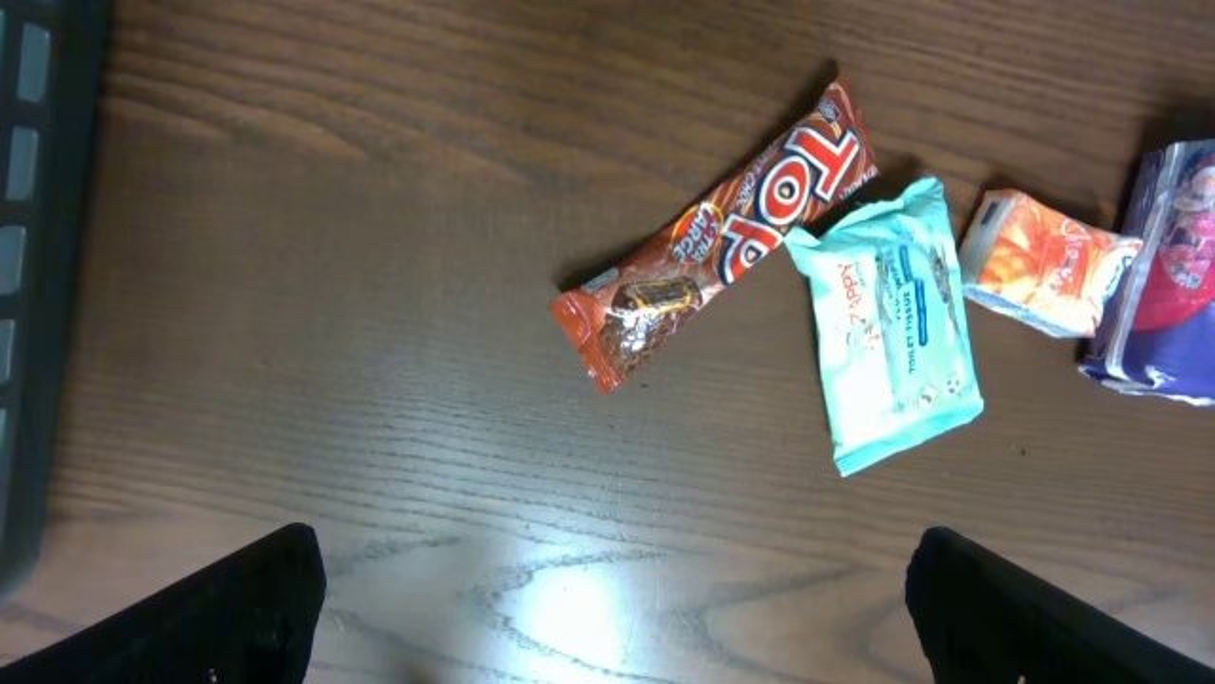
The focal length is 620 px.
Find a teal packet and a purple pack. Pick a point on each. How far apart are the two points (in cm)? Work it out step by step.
Teal packet: pixel (879, 266), depth ≈ 27.9 cm
Purple pack: pixel (1149, 358), depth ≈ 28.1 cm
Difference across the image ≈ 13.2 cm
Depth difference = 28.1 - 27.9 = 0.2 cm
Straight-line distance = √(difference across the image² + depth difference²) = √(13.2² + 0.2²) = 13.2 cm
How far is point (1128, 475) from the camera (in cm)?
34.8
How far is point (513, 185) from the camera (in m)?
0.29
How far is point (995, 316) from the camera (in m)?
0.33
